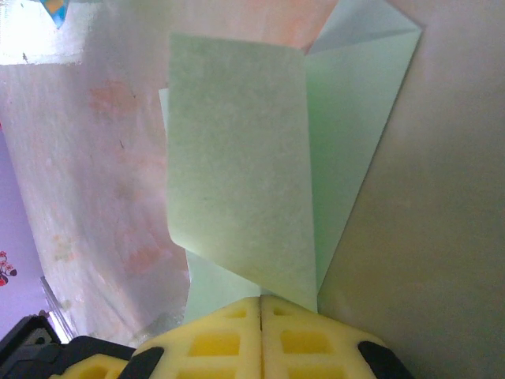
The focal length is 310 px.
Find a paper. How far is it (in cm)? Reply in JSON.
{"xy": [241, 193], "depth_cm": 7.4}
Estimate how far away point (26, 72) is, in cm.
26.0
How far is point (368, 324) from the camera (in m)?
0.069
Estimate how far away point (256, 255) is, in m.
0.078
